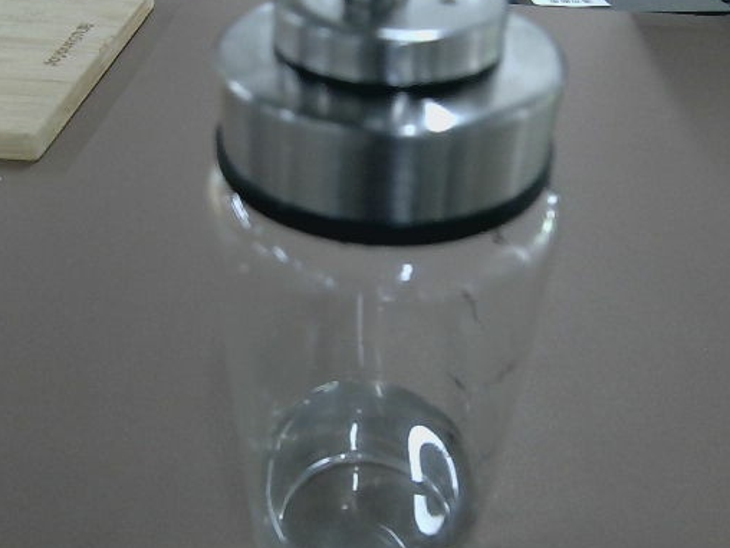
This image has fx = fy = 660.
Operator: Please verify whether the lens is less than 0.16 m from the point at column 242, row 531.
Robot: nope
Operator: Is the distance from the camera to the point at column 658, row 192 greater than the distance to the point at column 578, row 511?
Robot: yep
Operator: Give me the range from the camera to the point at column 262, row 261. [meters] Just the number.
Robot: 0.117
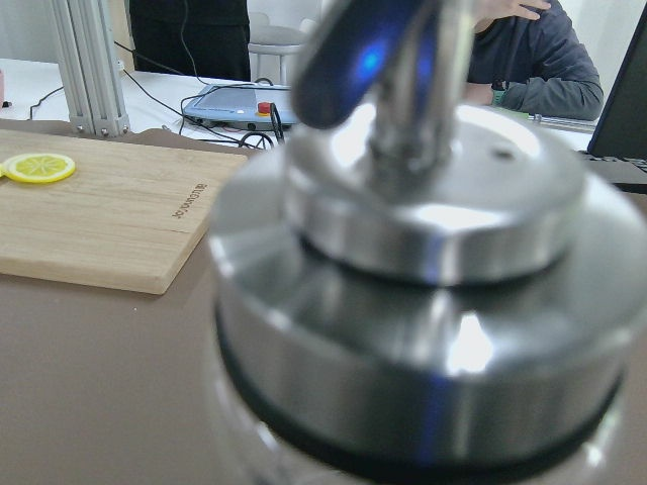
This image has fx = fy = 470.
Operator: Please verify whether the lens is less than 0.51 m from the point at column 21, row 88.
Robot: nope
Operator: Is the distance from the camera to the point at column 90, row 350 greater than the distance to the point at column 400, row 99?
Robot: yep
Operator: Give me the range from the camera to the point at column 58, row 442. [meters] Just the number.
Robot: 0.251
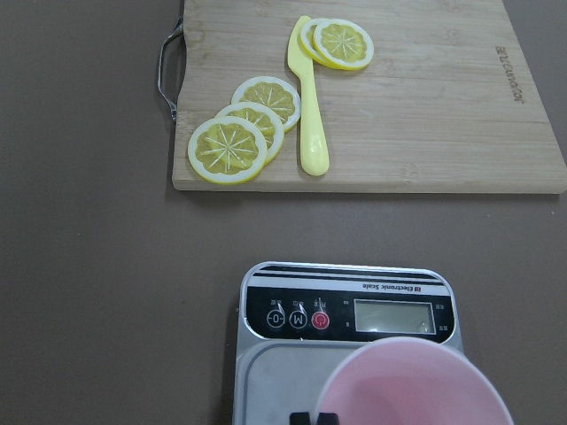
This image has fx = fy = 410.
Operator: Please verify whether the lens is less than 0.1 m from the point at column 335, row 310.
Robot: nope
Operator: Is the distance from the camera to the point at column 52, row 405 greater than the distance to the point at column 477, row 138?
Robot: nope
Operator: Give me the range from the camera to the point at column 75, row 40. [meters] Just the number.
Robot: 0.367
